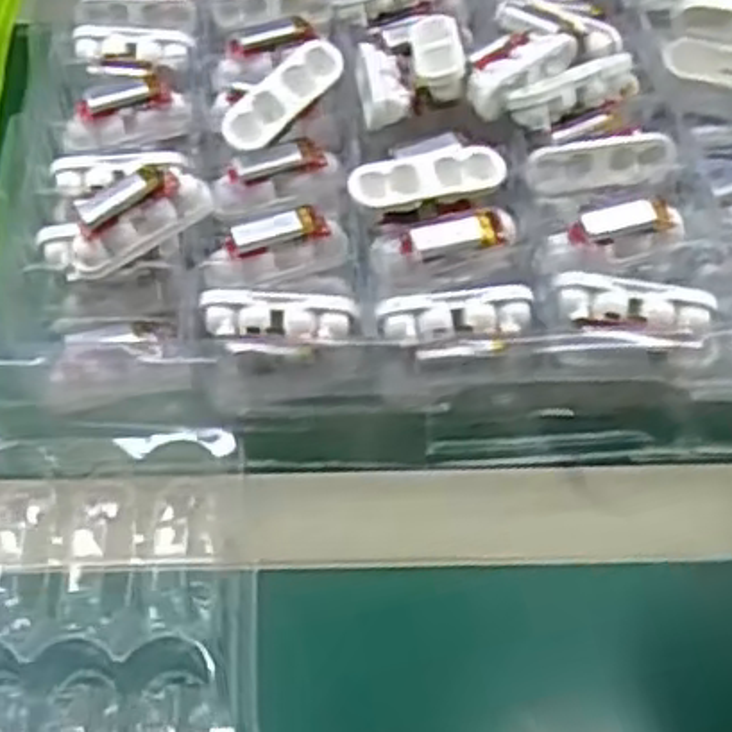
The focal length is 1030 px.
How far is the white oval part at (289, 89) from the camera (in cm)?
45.1
